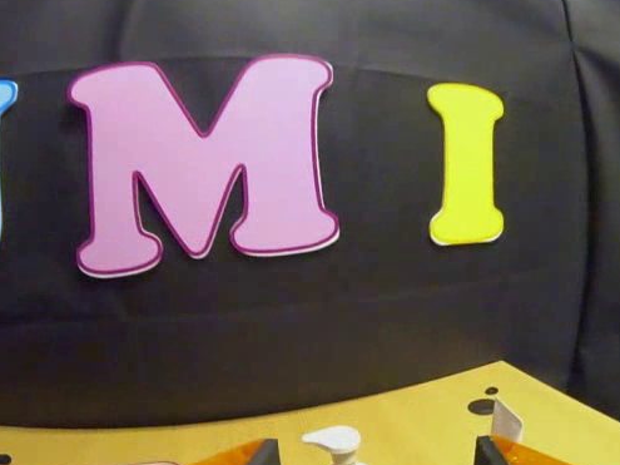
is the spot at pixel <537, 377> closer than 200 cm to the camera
Yes.
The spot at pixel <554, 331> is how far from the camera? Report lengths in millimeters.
734
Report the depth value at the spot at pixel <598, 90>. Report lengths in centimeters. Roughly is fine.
71
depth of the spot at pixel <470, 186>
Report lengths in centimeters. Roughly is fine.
63
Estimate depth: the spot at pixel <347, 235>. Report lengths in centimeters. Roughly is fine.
58
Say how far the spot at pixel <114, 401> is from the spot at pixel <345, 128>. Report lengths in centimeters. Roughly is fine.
61
